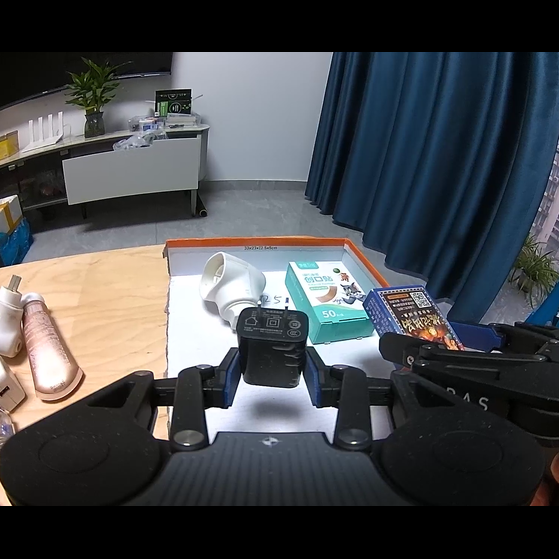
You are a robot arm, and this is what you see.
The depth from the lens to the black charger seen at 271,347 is 0.4 feet.
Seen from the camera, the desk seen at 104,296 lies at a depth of 0.9 feet.
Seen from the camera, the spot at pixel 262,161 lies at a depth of 5.5 feet.
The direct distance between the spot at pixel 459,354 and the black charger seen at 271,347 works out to 0.3 feet.
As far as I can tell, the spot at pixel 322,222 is 5.0 feet from the camera.
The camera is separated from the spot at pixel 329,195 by 5.0 feet.
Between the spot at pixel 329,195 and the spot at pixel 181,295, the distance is 4.6 feet.
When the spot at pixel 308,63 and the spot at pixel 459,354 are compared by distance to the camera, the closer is the spot at pixel 459,354.
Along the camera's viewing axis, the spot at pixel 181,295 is 1.0 feet out.
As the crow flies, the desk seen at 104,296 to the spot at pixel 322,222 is 4.4 feet.
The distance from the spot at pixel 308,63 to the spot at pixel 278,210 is 3.1 feet.
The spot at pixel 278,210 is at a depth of 5.1 feet.
